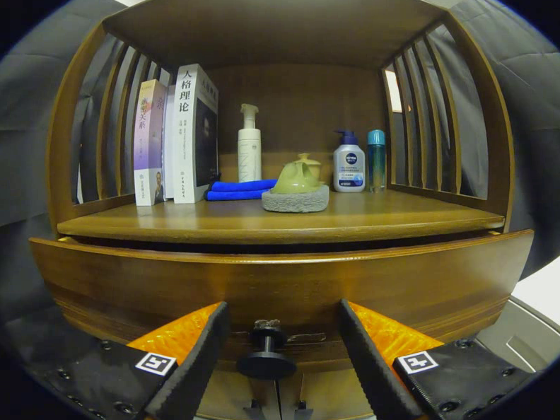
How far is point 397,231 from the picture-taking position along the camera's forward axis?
17.0 cm

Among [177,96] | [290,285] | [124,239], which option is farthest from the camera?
[177,96]

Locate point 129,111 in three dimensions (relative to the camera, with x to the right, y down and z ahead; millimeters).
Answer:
(-278, -210, 322)

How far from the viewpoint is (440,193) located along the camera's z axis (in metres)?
0.305

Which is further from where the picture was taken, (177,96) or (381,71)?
(381,71)

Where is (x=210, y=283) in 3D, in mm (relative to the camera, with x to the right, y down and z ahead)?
(-45, 54, 138)

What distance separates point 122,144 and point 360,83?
53.6 centimetres

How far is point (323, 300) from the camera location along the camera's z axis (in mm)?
140

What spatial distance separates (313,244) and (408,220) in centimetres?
9.5

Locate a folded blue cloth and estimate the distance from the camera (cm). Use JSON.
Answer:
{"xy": [239, 187], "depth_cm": 35.3}

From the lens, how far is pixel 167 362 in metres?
0.062

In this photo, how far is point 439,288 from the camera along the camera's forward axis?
0.141 meters

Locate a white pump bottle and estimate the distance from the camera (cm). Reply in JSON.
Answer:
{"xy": [249, 142], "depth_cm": 39.7}

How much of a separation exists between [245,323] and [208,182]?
31.7 centimetres

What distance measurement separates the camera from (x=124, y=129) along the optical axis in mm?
313

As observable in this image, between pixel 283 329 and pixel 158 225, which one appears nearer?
pixel 283 329

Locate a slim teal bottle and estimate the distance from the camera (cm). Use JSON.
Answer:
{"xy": [376, 158], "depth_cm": 41.4}

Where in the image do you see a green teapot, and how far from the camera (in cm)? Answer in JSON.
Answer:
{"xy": [298, 176], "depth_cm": 24.8}

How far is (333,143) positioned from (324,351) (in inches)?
18.45

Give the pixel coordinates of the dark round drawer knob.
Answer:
(266,353)

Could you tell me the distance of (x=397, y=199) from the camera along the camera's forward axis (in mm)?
320

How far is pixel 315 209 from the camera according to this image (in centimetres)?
24.0

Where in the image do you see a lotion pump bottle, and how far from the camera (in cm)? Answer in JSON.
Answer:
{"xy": [348, 163], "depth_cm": 41.4}
